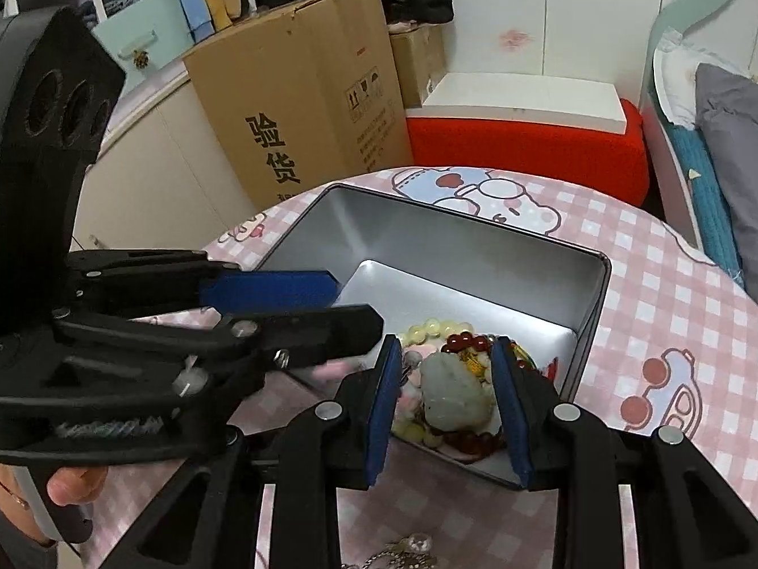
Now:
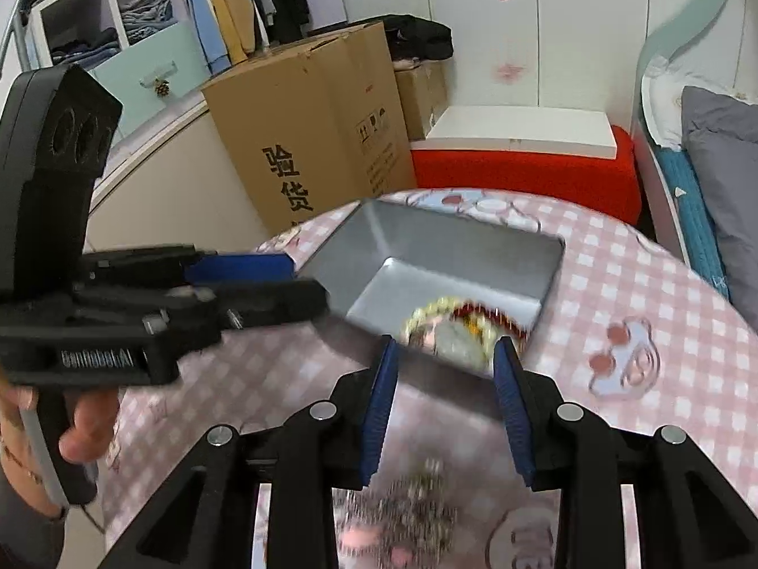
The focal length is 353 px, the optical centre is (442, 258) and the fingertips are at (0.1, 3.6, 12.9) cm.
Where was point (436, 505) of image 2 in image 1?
out of view
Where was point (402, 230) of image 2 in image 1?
[384, 227]
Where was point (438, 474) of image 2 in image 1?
[426, 551]
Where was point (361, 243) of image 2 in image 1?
[333, 240]
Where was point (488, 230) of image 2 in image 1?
[498, 234]
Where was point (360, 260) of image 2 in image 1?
[332, 260]
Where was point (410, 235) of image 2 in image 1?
[394, 233]
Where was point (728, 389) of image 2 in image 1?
out of view
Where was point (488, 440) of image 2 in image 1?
[487, 513]
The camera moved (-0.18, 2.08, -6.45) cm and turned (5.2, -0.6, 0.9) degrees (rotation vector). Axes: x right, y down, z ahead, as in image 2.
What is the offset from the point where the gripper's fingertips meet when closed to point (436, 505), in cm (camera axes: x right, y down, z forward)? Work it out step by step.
Same point in image 1: out of view, so can't triangulate
Depth: about 15.6 cm
Right of the camera: about -0.4 cm
Down from the camera: about 13.3 cm
From the fingertips = (right, down, depth) - fingertips = (-0.4, 13.3, 15.6) - (0.1, 3.6, 12.9) = (-0.5, 9.7, 2.7) cm
Is that point where the fingertips would close? no
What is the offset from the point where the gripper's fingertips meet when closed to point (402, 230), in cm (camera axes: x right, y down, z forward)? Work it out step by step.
Same point in image 1: (384, 227)
Lens distortion: small
Corrected for the turn = (384, 227) rotated by (-5.2, 0.6, -0.9) degrees = (388, 260)
Disparity in y = 260 - 230 = 30 px
Pixels from centre = 260 - 258 = 2 px
Depth = (focal length * move down - pixels from centre * move ahead) / disparity = (353 * 2.08 - 2 * (-6.45)) / 30 = (734.24 - (-12.9)) / 30 = 747.14 / 30 = 24.9 cm
Right of the camera = (x - centre x) * depth / focal length = (402 - 442) * 24.9 / 353 = -2.8 cm
Down from the camera = (y - centre y) * depth / focal length = (230 - 258) * 24.9 / 353 = -2.0 cm
From the fingertips = (right, down, depth) - fingertips = (-2.8, -2.0, 24.9) - (0.1, 3.6, 12.9) = (-2.9, -5.6, 12.0) cm
Is that point where the fingertips would close? no
